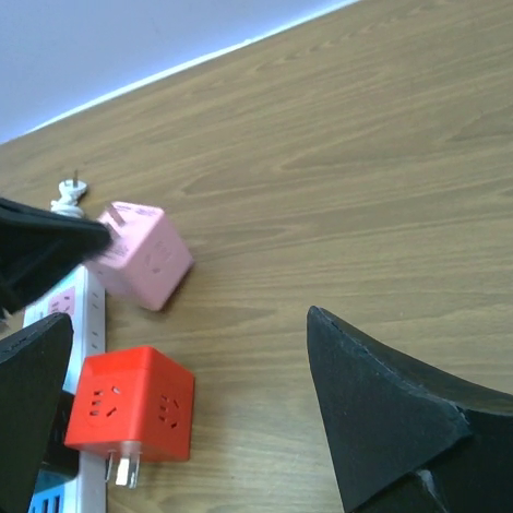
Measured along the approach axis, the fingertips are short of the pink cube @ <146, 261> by 12.8 cm.
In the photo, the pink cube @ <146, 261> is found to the left of the gripper.
